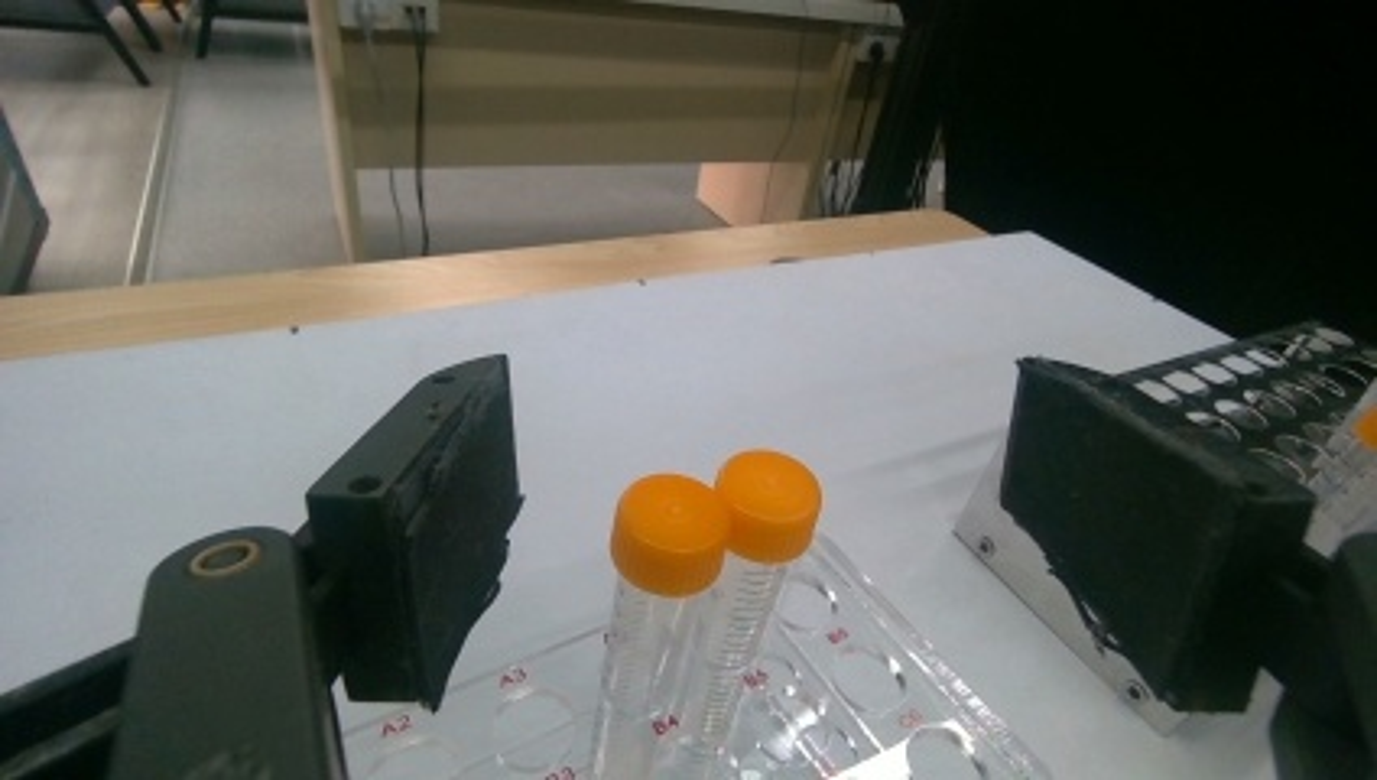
Q: Give the depth of the orange cap located at (768, 482) relative to the camera.
(a) 135 millimeters (b) 1156 millimeters (c) 565 millimeters (d) 276 millimeters
A: (a) 135 millimeters
Q: Judging by the image, how wide do you think the orange cap located at (768, 482) is, in mm?
A: 18 millimeters.
